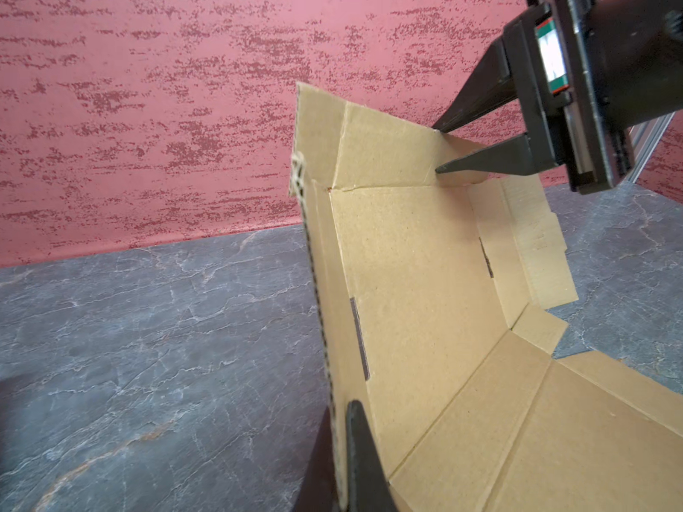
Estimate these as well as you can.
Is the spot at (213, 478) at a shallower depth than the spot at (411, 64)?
yes
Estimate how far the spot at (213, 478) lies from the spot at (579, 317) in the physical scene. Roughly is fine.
I'd say 35 cm.
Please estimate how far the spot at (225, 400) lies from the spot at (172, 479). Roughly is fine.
Around 5 cm.
